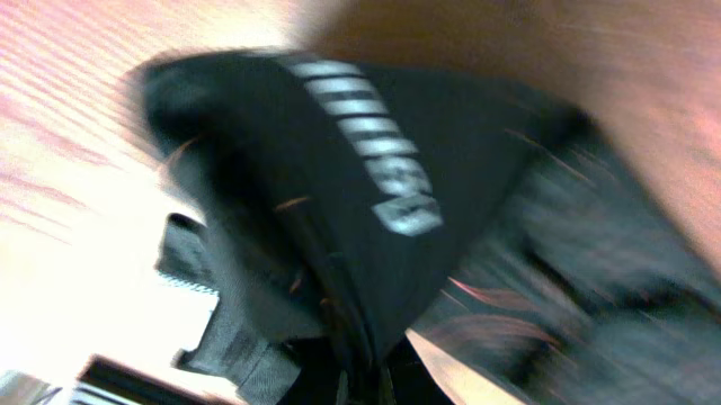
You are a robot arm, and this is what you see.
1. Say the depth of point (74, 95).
It's about 205mm away.
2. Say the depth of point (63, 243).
It's about 254mm away.
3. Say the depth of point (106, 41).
It's about 191mm away.
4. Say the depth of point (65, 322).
It's about 291mm away.
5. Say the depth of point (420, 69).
It's about 190mm away.
